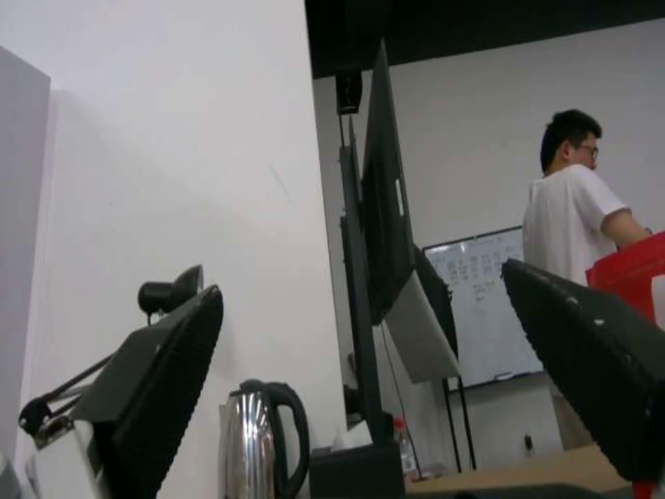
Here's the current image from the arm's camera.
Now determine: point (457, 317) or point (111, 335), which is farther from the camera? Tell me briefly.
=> Point (457, 317) is the more distant one.
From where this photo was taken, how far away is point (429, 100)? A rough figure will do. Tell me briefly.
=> Close to 331 cm.
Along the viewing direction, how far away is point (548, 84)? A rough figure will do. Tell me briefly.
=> Its depth is about 323 cm.
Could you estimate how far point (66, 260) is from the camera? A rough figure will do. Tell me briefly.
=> Around 105 cm.
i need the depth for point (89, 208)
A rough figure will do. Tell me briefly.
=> The camera is 108 cm from point (89, 208).
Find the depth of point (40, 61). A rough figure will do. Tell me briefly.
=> Somewhere near 118 cm.
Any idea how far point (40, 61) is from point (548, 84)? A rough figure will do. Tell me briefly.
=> About 382 cm apart.
